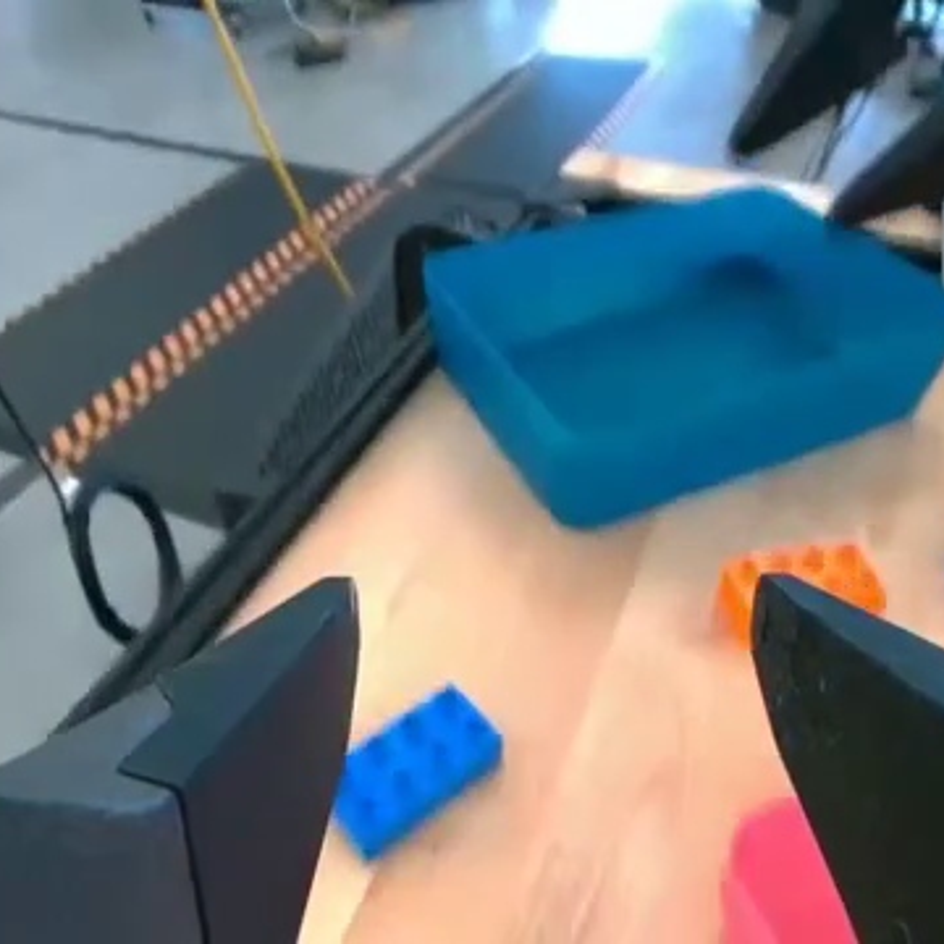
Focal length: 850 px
- the blue block located at column 433, row 751 grip opening: 1.3 inches
- the blue block located at column 433, row 751 camera depth: 12.2 inches
- the blue block located at column 433, row 751 length estimate: 2.5 inches
- measured depth of the orange block located at column 829, row 565: 14.7 inches
- direct distance the blue block located at column 433, row 751–the orange block located at column 829, row 565: 7.6 inches
